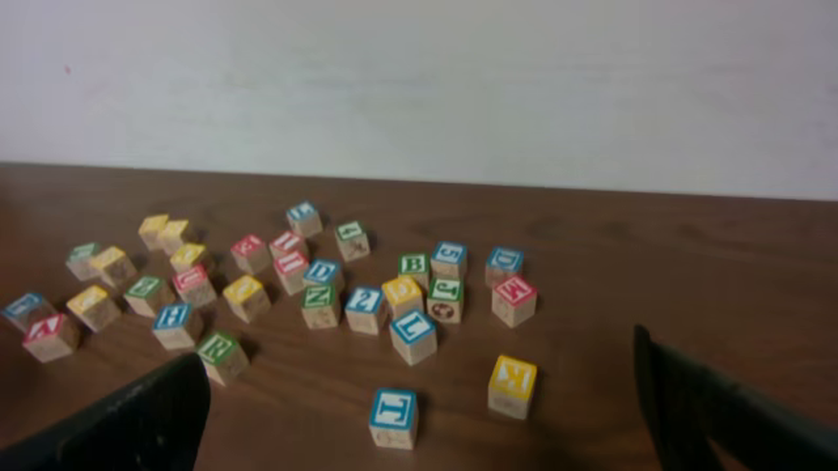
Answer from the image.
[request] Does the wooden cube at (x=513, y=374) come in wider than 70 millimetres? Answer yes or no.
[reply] No
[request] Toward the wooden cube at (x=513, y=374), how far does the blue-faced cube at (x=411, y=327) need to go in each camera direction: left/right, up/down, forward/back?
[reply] Right 77 millimetres, down 26 millimetres, back 45 millimetres
